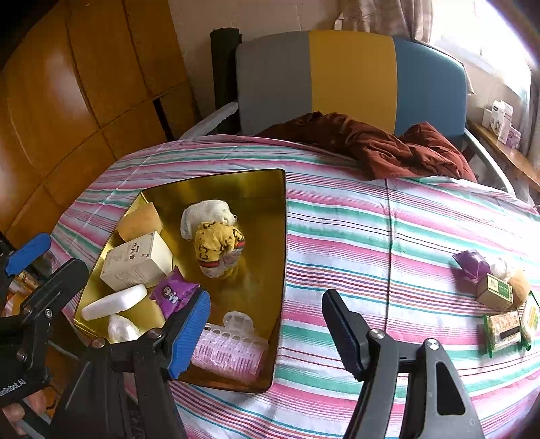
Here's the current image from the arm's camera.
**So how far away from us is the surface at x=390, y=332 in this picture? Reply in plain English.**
About 6.8 inches from the camera.

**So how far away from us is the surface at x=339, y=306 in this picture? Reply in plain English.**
About 3.8 inches from the camera.

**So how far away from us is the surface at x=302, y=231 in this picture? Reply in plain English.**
About 11.0 inches from the camera.

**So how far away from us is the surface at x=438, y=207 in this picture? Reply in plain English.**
About 10.6 inches from the camera.

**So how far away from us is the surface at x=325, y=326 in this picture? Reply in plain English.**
About 7.5 inches from the camera.

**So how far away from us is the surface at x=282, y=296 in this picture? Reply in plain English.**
About 6.6 inches from the camera.

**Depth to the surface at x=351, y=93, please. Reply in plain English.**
It's roughly 26.2 inches from the lens.

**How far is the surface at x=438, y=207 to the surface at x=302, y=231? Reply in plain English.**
About 10.2 inches, straight-line.

